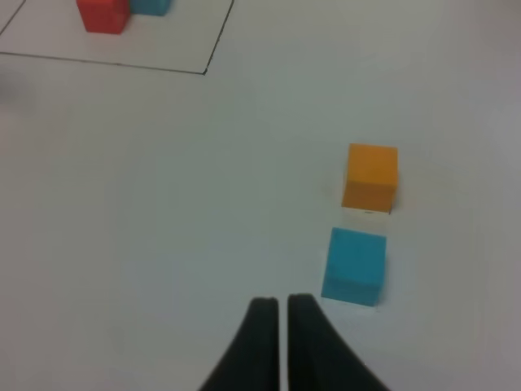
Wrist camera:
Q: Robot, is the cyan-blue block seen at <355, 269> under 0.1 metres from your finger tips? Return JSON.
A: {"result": false}
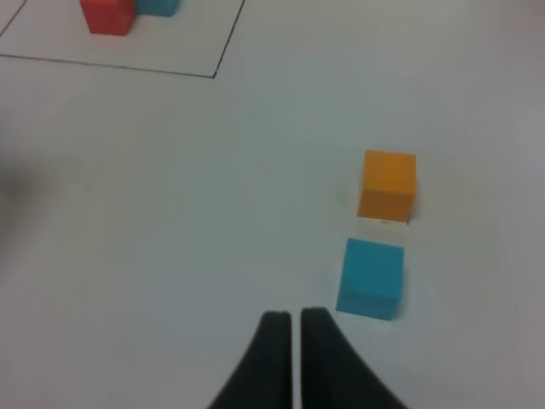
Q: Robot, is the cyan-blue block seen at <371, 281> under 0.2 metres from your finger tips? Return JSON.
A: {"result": false}
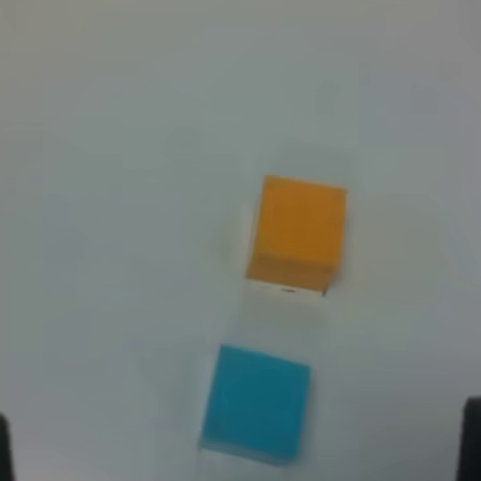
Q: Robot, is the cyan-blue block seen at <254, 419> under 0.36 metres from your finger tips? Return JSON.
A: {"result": true}
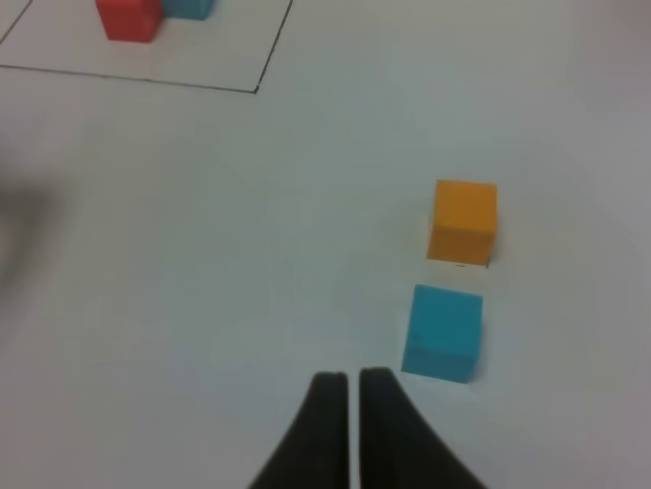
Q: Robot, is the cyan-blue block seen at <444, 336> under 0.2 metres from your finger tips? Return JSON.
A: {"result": false}
